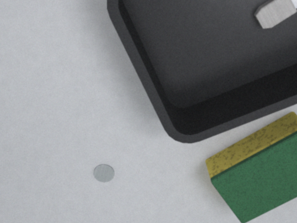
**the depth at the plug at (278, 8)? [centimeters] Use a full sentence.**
The plug at (278, 8) lies at roughly 30 cm from the camera.

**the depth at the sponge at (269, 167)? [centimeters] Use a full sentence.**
The sponge at (269, 167) lies at roughly 34 cm from the camera.

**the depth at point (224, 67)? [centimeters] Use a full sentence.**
Point (224, 67) lies at roughly 33 cm from the camera.

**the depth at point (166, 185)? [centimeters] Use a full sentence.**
Point (166, 185) lies at roughly 39 cm from the camera.

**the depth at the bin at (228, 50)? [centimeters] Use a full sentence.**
The bin at (228, 50) lies at roughly 33 cm from the camera.

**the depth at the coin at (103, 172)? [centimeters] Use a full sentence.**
The coin at (103, 172) lies at roughly 38 cm from the camera.

